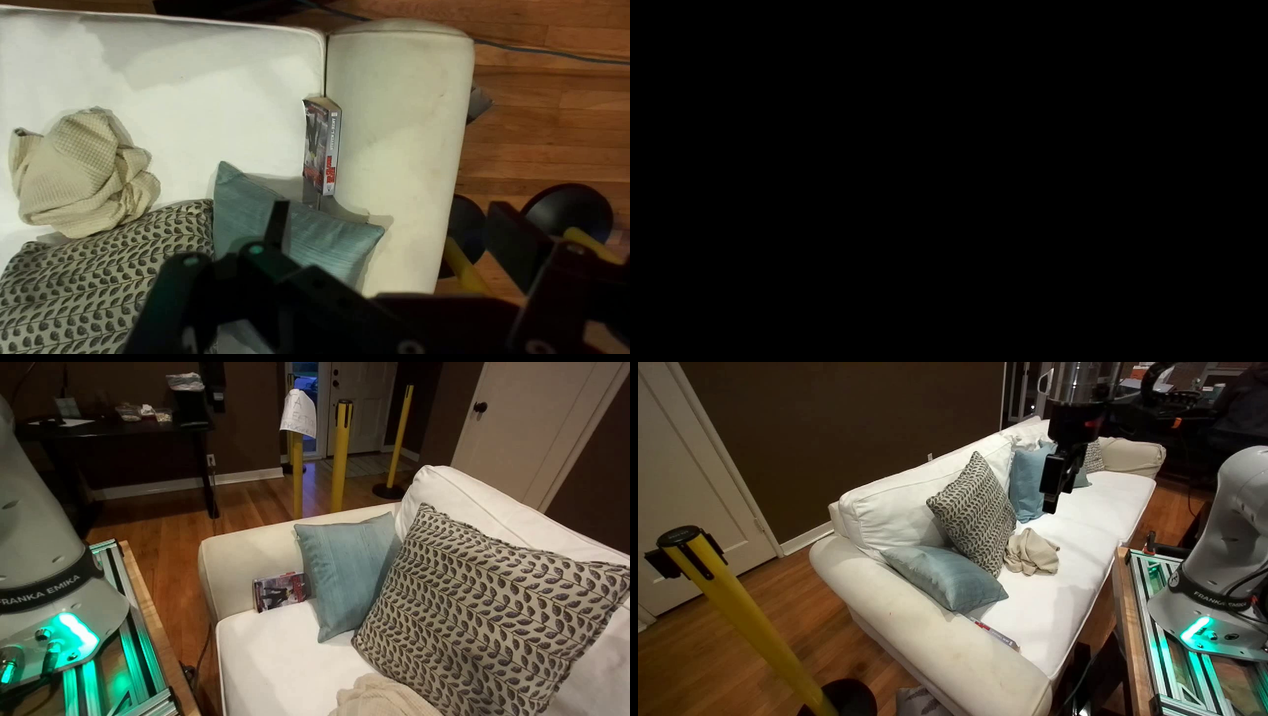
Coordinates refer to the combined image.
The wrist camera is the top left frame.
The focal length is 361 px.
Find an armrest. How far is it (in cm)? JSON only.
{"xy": [398, 123], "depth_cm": 57.8}
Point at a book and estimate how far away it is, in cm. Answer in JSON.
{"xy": [323, 145], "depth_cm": 69.1}
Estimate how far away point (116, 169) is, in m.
0.728
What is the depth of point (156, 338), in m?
0.080
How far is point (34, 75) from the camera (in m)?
0.701
